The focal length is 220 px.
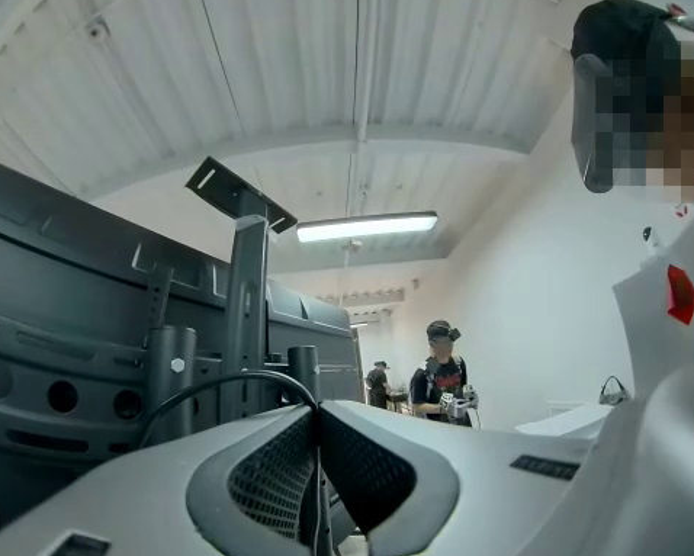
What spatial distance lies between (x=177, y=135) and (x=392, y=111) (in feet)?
4.999

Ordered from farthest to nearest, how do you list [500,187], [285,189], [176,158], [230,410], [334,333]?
1. [500,187]
2. [285,189]
3. [176,158]
4. [334,333]
5. [230,410]

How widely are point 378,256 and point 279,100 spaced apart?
243.8cm

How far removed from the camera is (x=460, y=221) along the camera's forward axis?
2757mm

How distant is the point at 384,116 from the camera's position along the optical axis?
1378mm

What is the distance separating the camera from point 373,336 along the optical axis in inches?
191.85

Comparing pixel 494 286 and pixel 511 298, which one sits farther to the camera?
pixel 494 286

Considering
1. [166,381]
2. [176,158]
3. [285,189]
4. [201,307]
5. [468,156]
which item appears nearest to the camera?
[166,381]

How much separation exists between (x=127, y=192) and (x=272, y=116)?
52.08 inches

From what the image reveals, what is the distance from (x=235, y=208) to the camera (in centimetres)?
45.6

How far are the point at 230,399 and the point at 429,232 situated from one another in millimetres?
3122

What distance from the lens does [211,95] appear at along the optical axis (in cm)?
96.5

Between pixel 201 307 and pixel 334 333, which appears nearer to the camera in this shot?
pixel 201 307

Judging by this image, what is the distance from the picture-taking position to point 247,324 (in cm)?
30.4

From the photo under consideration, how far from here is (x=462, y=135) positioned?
1.468 m

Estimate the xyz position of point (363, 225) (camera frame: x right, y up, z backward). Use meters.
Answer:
(0.145, 0.443, -1.841)

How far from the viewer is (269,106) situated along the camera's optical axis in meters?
1.159

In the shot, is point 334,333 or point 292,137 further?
point 292,137

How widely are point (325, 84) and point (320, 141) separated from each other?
366 millimetres

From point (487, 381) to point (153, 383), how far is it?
3.196 m

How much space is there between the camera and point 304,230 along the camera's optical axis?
1780mm

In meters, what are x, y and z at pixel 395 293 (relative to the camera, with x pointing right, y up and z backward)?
(1.048, -0.338, -4.694)

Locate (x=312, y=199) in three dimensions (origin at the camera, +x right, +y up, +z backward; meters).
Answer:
(-0.327, 0.785, -2.097)
